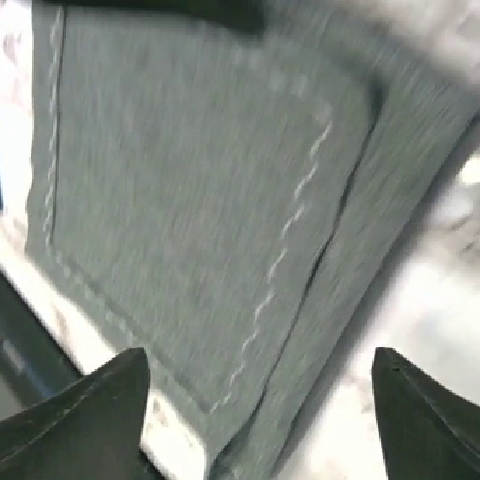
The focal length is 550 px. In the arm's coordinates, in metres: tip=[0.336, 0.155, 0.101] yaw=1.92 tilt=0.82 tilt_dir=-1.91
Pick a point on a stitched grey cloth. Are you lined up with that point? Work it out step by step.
Stitched grey cloth: pixel (228, 186)
Going straight down, the gripper lands at: (410, 272)
Gap right in the image ≈ -0.096 m
Gap up in the image ≈ 0.021 m
Image right, in the arm's axes = (cos(yaw), sin(yaw)) = (cos(1.92), sin(1.92)) = (-0.342, 0.940)
Image up, in the arm's axes = (-sin(yaw), cos(yaw)) = (-0.940, -0.342)
Move = gap right × image right + gap up × image up = -0.096 × (-0.342, 0.940) + 0.021 × (-0.940, -0.342) = (0.013, -0.097) m
Goal = tip + move = (0.336, 0.155) + (0.013, -0.097) = (0.349, 0.058) m
Length of the move = √(0.013² + (-0.097)²) = 0.098 m
Lined up (within 0.02 m)? 0.098 ≥ 0.02, so no
